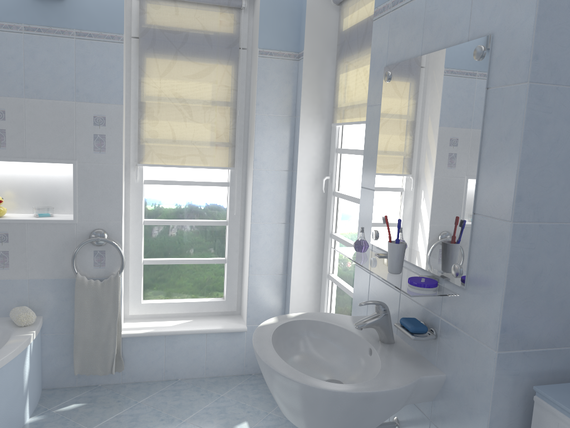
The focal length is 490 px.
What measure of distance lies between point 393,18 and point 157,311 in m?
2.28

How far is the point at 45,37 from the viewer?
8.64ft

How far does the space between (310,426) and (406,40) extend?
130 centimetres

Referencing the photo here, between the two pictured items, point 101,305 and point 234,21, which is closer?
point 101,305

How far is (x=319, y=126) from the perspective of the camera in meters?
2.99

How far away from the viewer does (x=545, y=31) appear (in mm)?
1149

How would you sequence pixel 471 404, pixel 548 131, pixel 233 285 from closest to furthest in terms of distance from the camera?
pixel 548 131 < pixel 471 404 < pixel 233 285

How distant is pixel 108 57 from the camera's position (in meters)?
2.73

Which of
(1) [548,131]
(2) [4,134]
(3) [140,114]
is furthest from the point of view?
(3) [140,114]

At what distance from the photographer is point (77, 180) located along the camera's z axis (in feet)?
9.12

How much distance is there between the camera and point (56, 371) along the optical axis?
2.90m

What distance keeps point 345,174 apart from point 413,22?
1199mm

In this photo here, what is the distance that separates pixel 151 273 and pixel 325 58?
1722 millimetres

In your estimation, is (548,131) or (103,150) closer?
(548,131)

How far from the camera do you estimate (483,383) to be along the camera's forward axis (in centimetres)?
130

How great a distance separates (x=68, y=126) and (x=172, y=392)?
165 centimetres

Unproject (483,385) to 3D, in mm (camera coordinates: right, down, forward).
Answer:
(523, 449, 1296)

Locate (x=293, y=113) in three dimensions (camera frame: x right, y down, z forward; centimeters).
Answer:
(5, -62, 304)

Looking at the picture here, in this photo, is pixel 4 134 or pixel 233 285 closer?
pixel 4 134

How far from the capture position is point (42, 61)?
265cm

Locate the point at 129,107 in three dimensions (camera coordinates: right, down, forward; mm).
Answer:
(-939, -646, 2989)

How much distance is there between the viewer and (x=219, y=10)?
3.00 metres

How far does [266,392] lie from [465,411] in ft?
5.97
